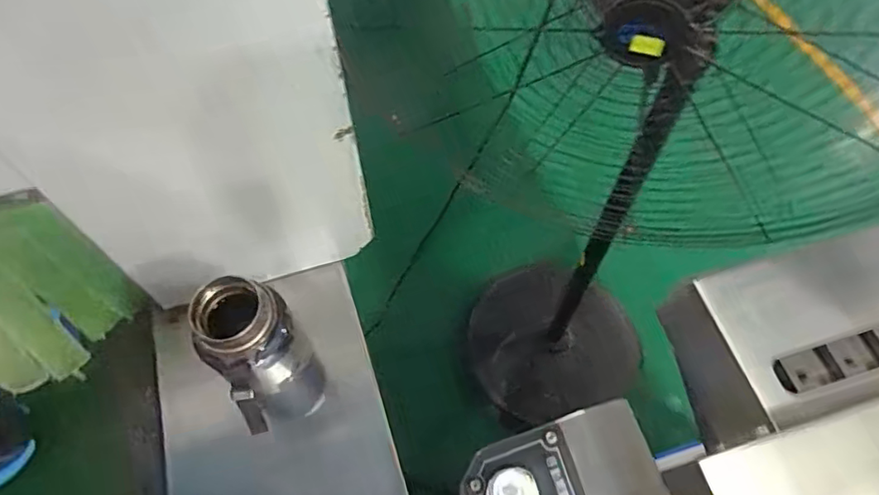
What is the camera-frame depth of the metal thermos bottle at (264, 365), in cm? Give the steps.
Opposite edges: (216, 278), (302, 417)
Actual size parallel to the image plane ≈ 16.0 cm
Apparent size = √((302 − 216)² + (417 − 278)²) = 163 px
Focal length ≈ 580 px
Distance from the camera = focal length × actual size / apparent size = 580 × 16.0 / 163 = 56.9 cm
